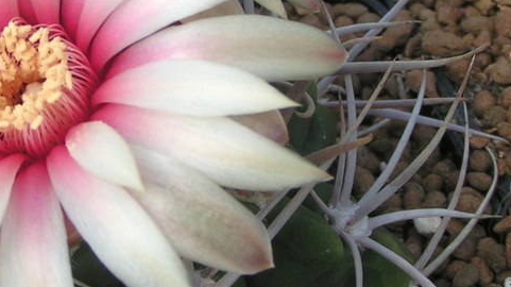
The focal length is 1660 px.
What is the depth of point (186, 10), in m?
0.166
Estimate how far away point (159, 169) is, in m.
0.162
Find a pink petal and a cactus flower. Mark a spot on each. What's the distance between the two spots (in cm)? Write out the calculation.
Pink petal: pixel (242, 47), depth: about 16.4 cm
Cactus flower: pixel (32, 94), depth: about 17.6 cm
Difference across the image: about 2.2 cm
Depth difference = 17.6 - 16.4 = 1.2 cm
Straight-line distance = sqrt(difference across the image^2 + depth difference^2) = sqrt(2.2^2 + 1.2^2) = 2.5 cm
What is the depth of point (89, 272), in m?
0.180
